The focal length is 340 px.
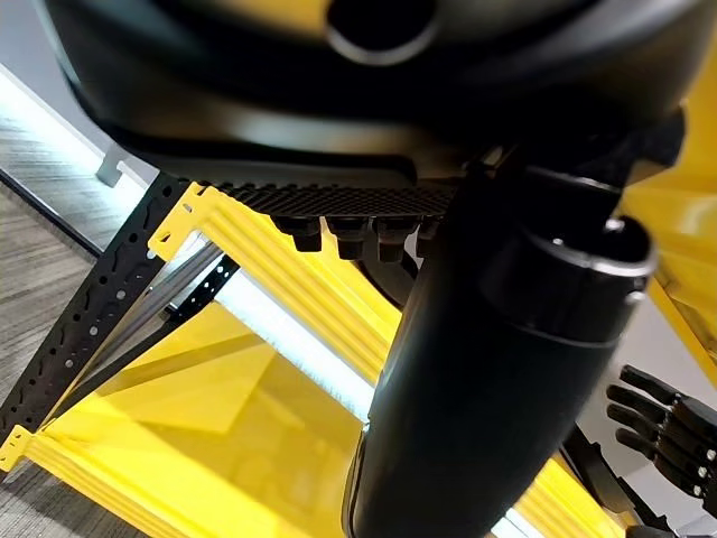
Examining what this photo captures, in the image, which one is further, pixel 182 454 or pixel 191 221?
pixel 182 454

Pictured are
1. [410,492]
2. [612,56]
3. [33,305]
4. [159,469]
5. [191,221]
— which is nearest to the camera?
[612,56]

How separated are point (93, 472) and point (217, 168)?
1.881 feet

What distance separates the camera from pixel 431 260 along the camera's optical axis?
0.072 metres

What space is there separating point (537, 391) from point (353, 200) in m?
0.057

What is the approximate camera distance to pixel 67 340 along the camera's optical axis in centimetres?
38.4

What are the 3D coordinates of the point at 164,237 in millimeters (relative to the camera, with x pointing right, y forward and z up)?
(-210, 340, 48)

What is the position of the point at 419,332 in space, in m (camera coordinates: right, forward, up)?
(0.010, 0.074, -0.010)

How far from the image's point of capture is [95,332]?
1.252 feet

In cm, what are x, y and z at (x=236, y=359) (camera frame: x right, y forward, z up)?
(-28.3, 69.9, -15.2)

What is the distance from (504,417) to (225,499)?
1.805 feet

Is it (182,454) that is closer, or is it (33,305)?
(182,454)

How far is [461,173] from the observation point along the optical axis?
63mm

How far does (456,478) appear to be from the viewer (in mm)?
76

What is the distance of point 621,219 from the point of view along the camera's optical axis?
0.198ft

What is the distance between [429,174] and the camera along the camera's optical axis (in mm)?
62

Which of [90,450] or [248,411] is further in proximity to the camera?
[248,411]

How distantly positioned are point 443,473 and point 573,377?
0.036 meters

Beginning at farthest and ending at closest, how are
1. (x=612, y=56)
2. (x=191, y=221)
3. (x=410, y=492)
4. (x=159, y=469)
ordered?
(x=159, y=469), (x=191, y=221), (x=410, y=492), (x=612, y=56)

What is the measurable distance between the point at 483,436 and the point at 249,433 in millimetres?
615

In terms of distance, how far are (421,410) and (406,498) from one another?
0.083ft

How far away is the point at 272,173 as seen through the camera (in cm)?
6.3

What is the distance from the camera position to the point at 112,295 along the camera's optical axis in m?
0.364
